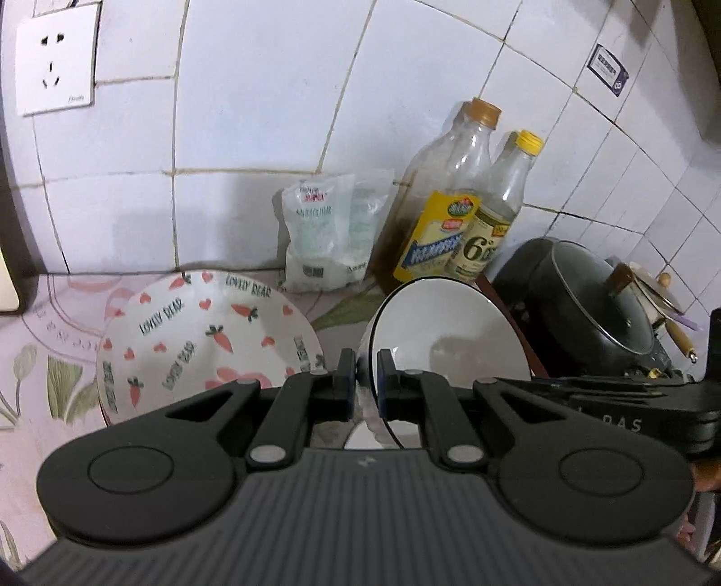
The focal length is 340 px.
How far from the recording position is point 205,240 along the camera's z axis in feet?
1.145

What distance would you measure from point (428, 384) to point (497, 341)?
118mm

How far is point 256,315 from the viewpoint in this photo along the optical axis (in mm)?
319

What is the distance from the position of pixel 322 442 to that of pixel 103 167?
0.333m

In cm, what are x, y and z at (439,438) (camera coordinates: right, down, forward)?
(1.6, 3.3, 6.3)

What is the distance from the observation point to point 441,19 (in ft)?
0.804

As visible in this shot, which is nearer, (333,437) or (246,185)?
(333,437)

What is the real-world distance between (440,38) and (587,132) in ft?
1.049

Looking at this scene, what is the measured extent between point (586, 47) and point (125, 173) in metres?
0.566

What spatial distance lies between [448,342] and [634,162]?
2.198 ft

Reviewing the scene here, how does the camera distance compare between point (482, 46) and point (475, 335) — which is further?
point (482, 46)

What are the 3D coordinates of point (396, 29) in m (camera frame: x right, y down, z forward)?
(0.030, -0.227, 0.246)

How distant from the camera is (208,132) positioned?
265mm

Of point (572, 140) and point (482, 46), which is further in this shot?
point (572, 140)

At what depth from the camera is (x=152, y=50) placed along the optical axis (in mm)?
186

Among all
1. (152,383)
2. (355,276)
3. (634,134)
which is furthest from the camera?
(634,134)

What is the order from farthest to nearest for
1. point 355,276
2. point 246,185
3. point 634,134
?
point 634,134
point 355,276
point 246,185

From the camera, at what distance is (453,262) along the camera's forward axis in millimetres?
459

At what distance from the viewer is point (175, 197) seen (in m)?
0.298

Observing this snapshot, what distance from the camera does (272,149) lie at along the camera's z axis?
0.303 meters

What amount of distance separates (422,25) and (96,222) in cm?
38.5

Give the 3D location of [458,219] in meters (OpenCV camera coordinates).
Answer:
(0.108, -0.068, 0.370)

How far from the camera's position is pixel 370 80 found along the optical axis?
0.280 m
